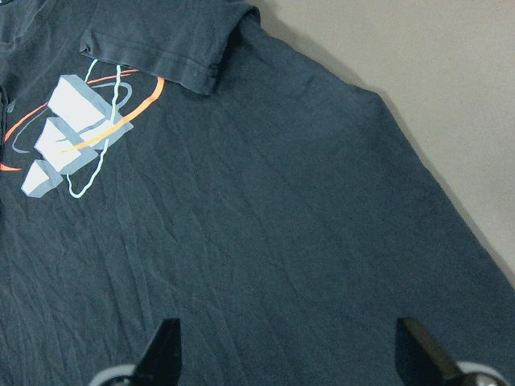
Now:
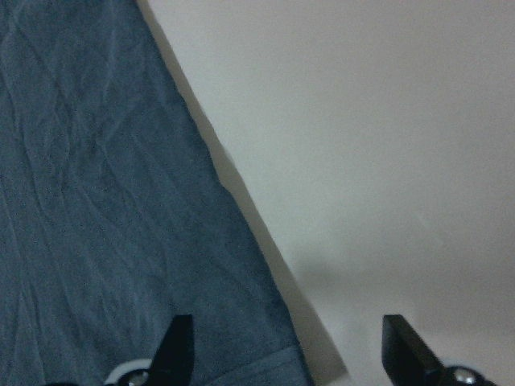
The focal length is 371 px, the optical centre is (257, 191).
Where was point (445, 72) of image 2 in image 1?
out of view
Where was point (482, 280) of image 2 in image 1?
out of view
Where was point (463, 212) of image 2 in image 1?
out of view
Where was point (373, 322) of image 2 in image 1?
out of view
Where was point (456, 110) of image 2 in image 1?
out of view
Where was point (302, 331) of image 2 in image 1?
out of view
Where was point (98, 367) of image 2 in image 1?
out of view
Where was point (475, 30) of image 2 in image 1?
out of view
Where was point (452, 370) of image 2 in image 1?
on the gripper
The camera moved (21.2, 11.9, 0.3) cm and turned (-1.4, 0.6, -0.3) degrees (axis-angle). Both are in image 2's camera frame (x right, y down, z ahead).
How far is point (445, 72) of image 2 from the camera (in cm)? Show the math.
In image 1: out of view, so can't triangulate
Depth by eye: about 16.8 cm
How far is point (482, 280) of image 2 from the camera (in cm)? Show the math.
In image 1: out of view, so can't triangulate
Depth by eye: about 14.6 cm
